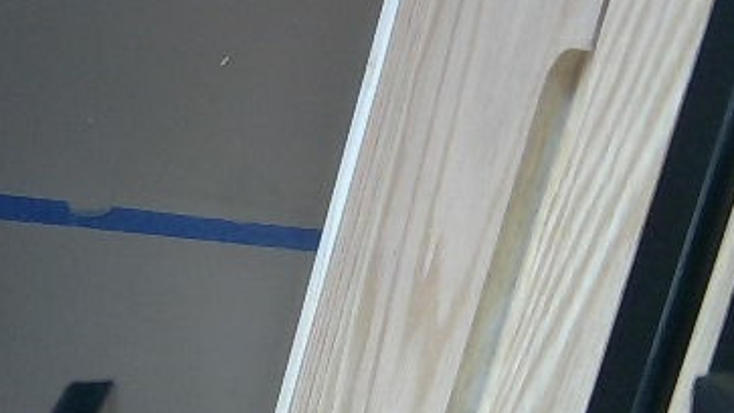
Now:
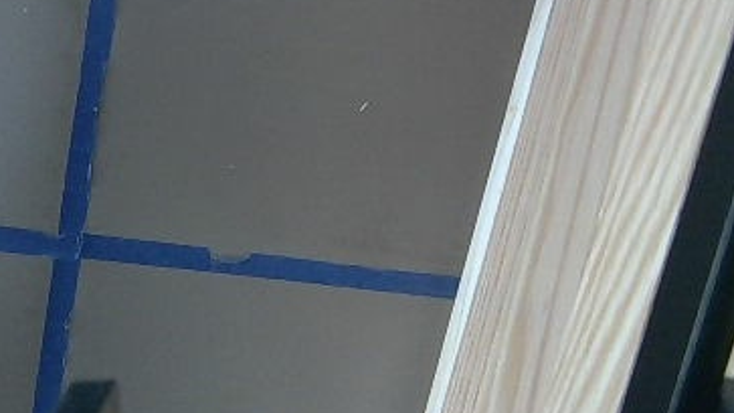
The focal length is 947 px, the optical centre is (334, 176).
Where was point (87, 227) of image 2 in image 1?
out of view
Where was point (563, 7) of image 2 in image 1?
out of view
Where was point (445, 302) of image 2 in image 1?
[305, 254]
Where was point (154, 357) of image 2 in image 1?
[12, 312]
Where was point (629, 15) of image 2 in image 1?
out of view
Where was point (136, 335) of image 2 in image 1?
out of view
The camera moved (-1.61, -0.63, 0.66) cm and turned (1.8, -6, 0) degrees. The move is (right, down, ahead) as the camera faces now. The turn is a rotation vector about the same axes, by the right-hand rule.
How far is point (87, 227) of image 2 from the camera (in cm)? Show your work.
In image 1: out of view, so can't triangulate
Depth ≈ 36.5 cm
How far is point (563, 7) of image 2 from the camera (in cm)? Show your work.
In image 1: out of view, so can't triangulate
Depth ≈ 36.2 cm
